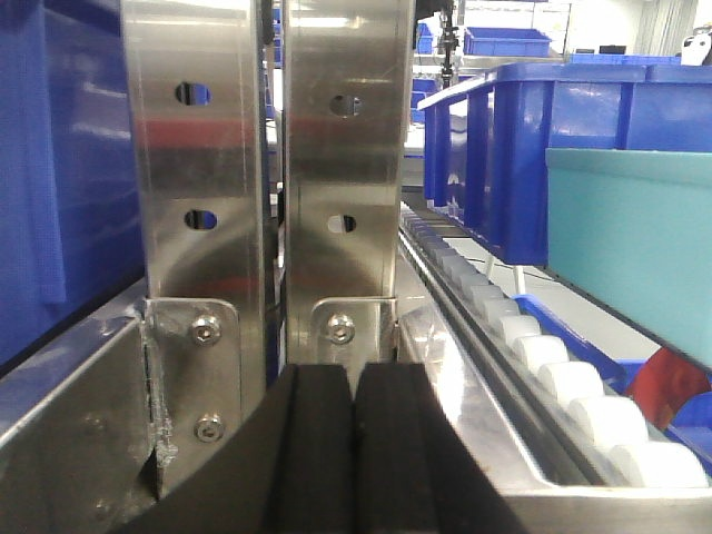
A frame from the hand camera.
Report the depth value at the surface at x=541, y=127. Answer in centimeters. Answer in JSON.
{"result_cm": 46.7}
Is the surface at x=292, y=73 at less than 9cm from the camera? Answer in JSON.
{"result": false}
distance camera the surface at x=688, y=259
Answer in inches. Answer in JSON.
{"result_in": 11.7}
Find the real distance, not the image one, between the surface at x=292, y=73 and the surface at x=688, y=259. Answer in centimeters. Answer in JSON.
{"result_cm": 23.5}
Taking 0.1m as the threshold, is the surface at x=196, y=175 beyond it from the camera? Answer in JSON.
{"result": true}
